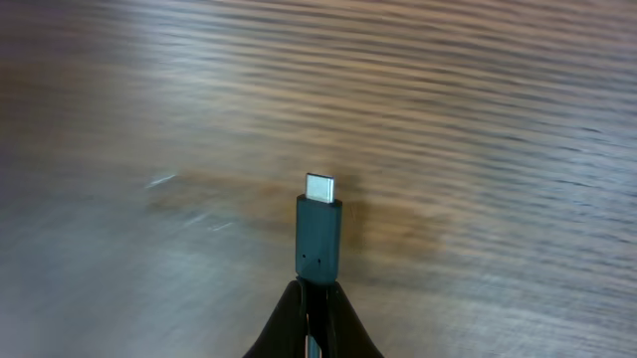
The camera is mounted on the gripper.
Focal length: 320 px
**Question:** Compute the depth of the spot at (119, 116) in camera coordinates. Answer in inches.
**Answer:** It's roughly 4 inches from the lens.

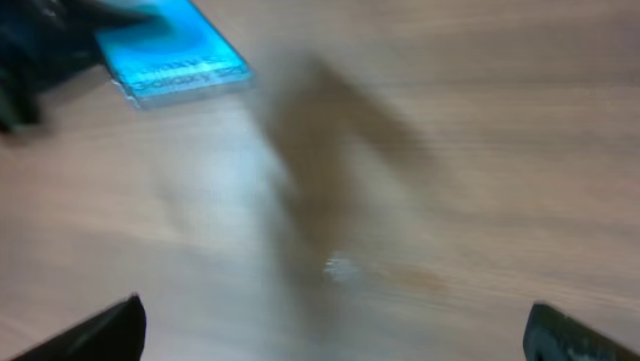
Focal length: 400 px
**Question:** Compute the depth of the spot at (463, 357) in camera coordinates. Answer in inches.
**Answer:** It's roughly 11 inches from the lens.

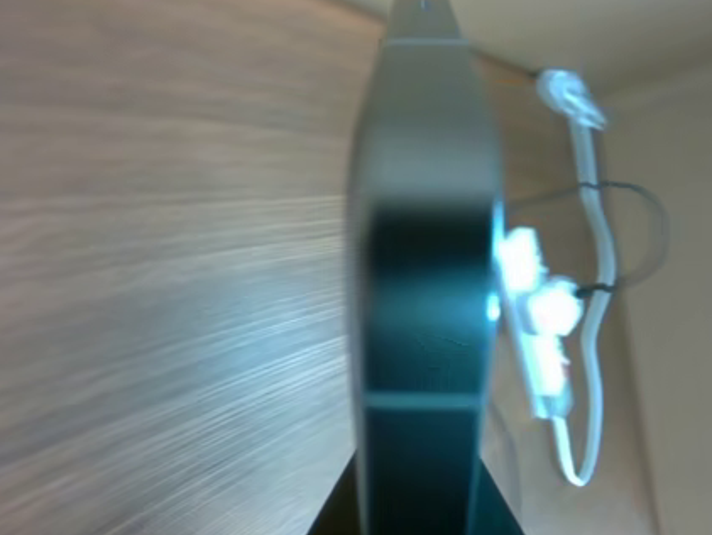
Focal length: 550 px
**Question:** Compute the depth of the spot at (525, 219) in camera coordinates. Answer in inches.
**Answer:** It's roughly 24 inches from the lens.

